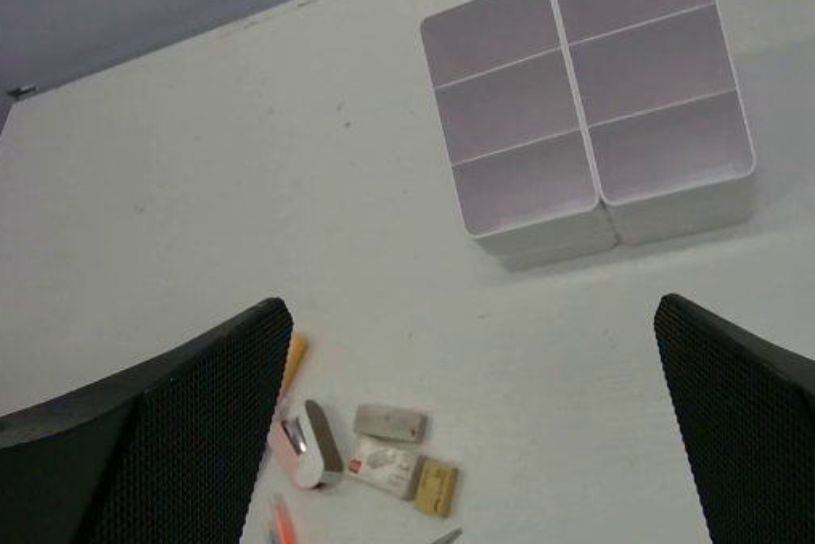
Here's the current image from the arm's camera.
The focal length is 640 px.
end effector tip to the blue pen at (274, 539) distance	408 millimeters.
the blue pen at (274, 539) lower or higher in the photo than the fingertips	Lower.
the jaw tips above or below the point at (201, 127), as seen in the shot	Below.
